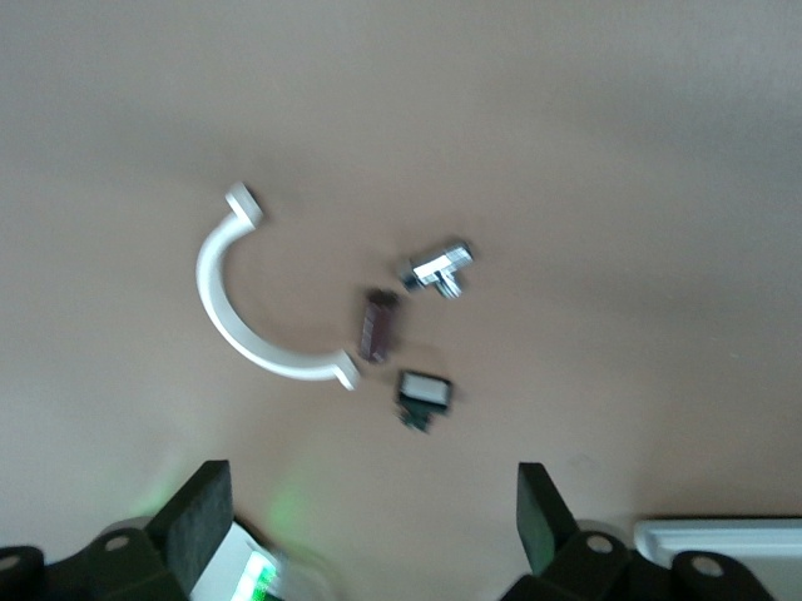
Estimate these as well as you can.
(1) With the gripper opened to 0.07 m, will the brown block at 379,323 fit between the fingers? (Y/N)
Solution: Y
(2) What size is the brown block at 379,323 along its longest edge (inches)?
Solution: 2.7 in
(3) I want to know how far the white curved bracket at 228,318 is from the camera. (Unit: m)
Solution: 0.445 m
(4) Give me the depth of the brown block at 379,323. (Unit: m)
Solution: 0.413 m
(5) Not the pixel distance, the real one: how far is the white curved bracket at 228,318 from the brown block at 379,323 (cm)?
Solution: 14.4 cm
